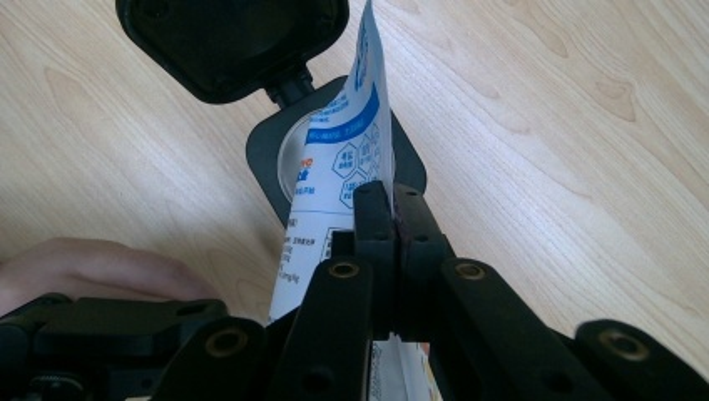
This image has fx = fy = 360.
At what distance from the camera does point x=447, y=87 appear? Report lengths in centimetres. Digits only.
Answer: 25.8
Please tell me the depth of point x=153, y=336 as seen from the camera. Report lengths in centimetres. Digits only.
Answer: 11.3
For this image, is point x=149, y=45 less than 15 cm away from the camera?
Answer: Yes
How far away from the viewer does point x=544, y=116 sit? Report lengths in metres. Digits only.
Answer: 0.258
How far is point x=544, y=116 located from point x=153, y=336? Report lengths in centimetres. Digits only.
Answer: 26.7
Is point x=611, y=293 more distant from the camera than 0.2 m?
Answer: Yes
